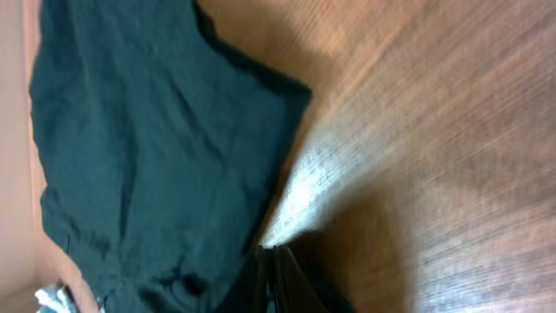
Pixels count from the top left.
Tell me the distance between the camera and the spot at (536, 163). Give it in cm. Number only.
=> 9.1
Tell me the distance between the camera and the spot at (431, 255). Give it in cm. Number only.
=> 11.8
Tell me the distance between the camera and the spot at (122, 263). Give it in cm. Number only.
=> 28.8
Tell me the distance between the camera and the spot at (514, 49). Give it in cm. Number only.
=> 8.8
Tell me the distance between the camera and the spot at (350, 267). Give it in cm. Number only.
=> 14.4
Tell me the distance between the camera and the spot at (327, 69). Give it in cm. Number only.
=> 12.7
